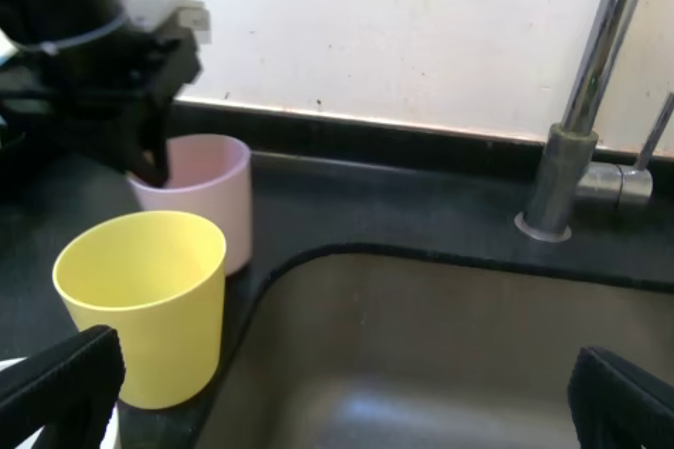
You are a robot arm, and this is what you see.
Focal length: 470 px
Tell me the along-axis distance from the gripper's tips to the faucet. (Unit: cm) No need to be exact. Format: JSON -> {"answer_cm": 27}
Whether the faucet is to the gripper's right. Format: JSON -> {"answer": true}
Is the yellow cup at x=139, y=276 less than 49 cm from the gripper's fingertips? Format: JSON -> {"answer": true}
